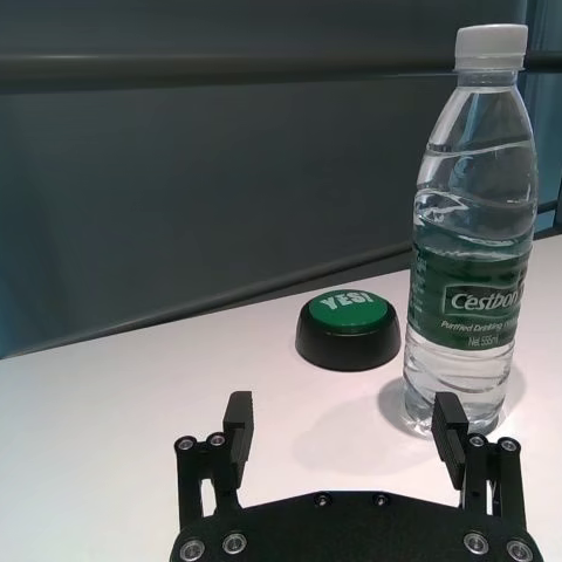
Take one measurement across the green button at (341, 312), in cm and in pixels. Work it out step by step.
True size ≈ 5.9 cm
Opposite edges: (310, 312), (386, 312)
Size in pixels = 386 − 310 = 76 px
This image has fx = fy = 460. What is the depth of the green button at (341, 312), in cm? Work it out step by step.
Distance = focal length × true size / size in pixels = 460 × 5.9 / 76 = 35.7 cm
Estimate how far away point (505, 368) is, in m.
0.263
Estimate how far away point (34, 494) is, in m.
0.250
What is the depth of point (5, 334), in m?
0.772
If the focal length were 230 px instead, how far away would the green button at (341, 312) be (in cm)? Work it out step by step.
Distance = focal length × true size / size in pixels = 230 × 5.9 / 76 = 17.9 cm
